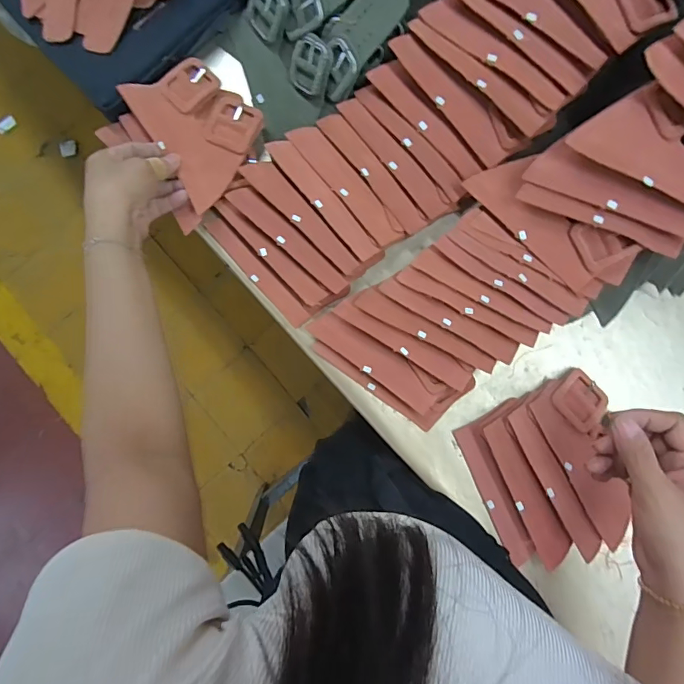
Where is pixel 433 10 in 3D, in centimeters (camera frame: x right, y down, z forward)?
(7.8, -28.3, 39.5)

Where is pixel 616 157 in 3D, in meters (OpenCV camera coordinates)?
(0.214, -0.144, 0.361)

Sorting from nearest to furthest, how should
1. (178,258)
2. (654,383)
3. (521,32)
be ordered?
(521,32) < (654,383) < (178,258)

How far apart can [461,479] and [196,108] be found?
0.45 m

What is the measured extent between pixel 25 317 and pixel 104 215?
1.13 meters

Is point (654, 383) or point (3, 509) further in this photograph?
point (3, 509)

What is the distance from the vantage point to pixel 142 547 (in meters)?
0.22

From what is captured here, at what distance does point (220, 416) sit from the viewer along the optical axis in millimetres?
1222

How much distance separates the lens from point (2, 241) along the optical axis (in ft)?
4.24

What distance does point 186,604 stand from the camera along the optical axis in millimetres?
199

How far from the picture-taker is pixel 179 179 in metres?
0.46

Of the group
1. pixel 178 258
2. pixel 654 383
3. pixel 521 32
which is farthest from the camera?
pixel 178 258

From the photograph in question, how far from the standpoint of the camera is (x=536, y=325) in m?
0.43

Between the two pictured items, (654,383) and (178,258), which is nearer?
(654,383)

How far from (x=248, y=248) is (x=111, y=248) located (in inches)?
5.27

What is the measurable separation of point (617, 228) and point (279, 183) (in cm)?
30.2

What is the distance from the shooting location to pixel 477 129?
0.42 m

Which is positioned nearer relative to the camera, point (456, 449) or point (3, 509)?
point (456, 449)

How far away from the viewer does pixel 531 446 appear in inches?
16.79

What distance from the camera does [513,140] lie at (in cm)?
42.4

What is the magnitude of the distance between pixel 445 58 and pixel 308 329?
0.28 metres

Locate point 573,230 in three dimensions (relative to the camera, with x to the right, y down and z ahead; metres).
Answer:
(0.205, -0.099, 0.409)

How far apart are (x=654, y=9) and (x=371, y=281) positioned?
31.3 centimetres
